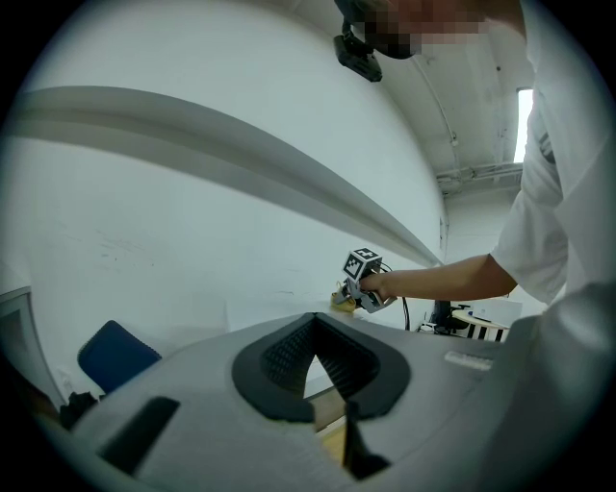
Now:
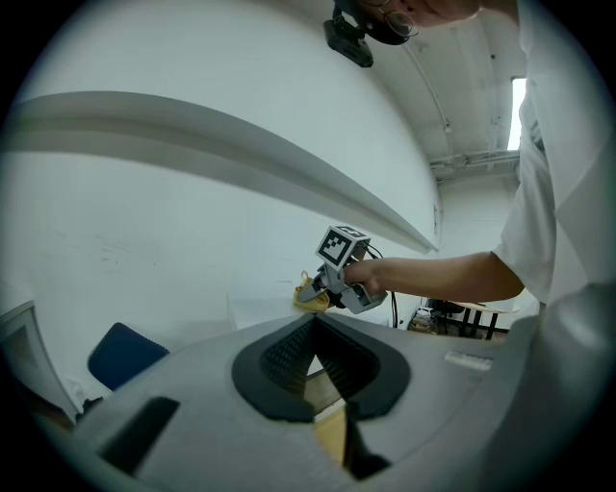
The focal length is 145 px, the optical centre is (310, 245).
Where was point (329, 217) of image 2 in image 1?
[336, 229]
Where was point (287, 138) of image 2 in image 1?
[295, 146]
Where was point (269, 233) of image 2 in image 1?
[273, 242]
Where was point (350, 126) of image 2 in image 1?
[359, 137]
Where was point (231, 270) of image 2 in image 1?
[231, 277]
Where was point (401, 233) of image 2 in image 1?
[407, 247]
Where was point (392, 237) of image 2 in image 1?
[397, 251]
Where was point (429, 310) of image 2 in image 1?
[433, 326]
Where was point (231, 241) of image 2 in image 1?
[233, 248]
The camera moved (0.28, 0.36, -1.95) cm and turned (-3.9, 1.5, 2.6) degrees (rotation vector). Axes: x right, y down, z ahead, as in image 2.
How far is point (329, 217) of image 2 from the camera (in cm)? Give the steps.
In image 1: (336, 229)
Lens distortion: small
Corrected for the turn = (336, 229) rotated by (3.9, -1.5, -2.6) degrees = (331, 218)
Parallax in x = 331 − 329 = 2 px, too small to triangulate
Estimated depth ≈ 75.9 cm
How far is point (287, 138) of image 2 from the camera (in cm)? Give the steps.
In image 1: (295, 146)
Lens distortion: too large to triangulate
Estimated depth ≈ 41.9 cm
